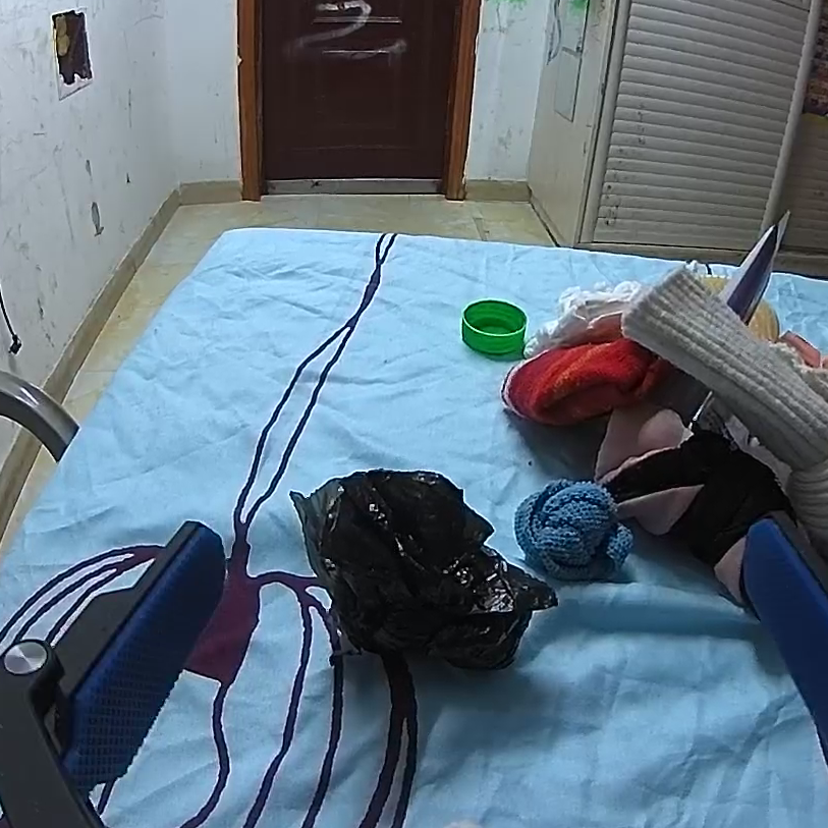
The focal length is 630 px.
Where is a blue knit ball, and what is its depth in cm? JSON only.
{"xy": [568, 532], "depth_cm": 18.9}
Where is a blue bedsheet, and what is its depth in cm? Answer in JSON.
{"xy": [648, 776], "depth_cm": 14.0}
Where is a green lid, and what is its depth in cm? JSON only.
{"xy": [495, 330], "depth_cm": 32.7}
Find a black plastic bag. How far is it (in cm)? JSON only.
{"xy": [399, 550], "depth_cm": 15.3}
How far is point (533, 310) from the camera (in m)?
0.350
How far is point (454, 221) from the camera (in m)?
2.351
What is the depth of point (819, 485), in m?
0.188
